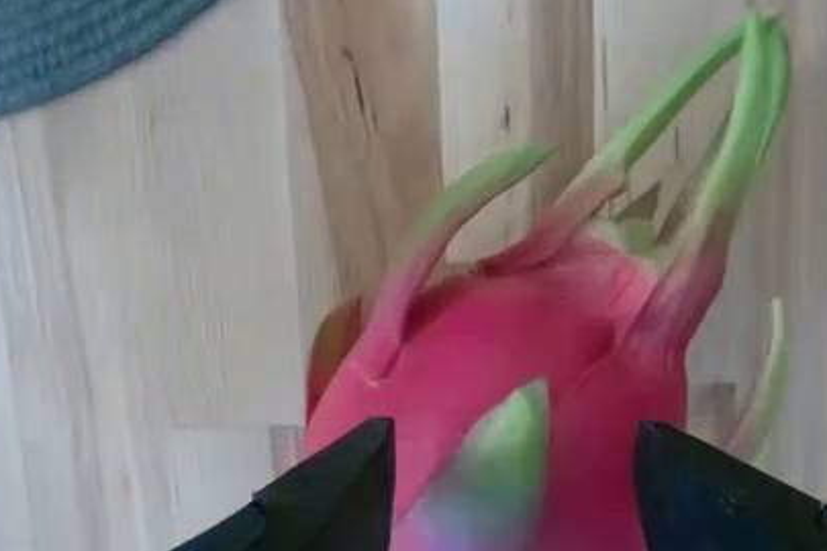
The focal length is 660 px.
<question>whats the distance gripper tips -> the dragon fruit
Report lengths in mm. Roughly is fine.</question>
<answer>24 millimeters.</answer>
